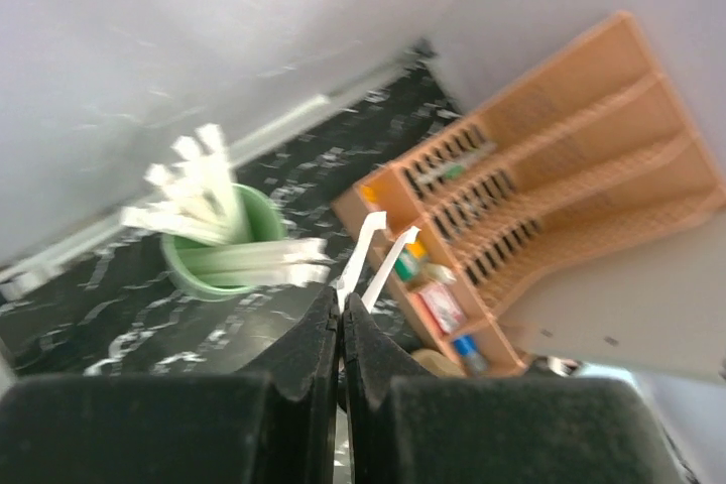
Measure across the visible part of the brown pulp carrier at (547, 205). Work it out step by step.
Physical size: about 41.3 cm
Opposite edges: (398, 303), (686, 114)
Size in the image = sqrt((686 - 398)^2 + (303 - 114)^2) = 344 px
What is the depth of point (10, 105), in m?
0.257
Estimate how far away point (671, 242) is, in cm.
54.6
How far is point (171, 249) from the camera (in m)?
0.392
